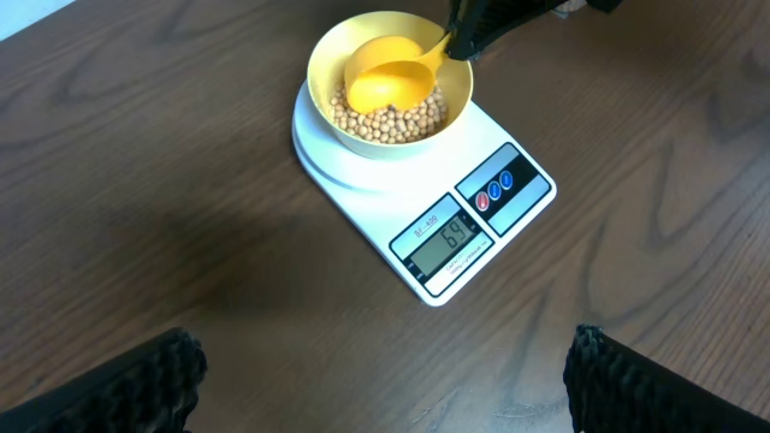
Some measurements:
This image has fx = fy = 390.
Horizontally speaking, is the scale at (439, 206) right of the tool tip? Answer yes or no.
yes

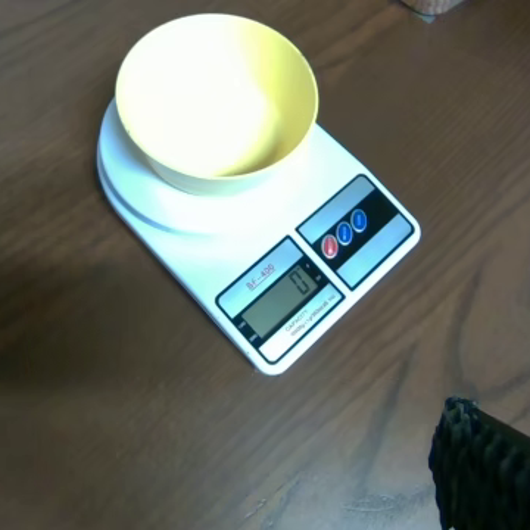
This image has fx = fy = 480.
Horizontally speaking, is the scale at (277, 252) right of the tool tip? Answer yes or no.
yes

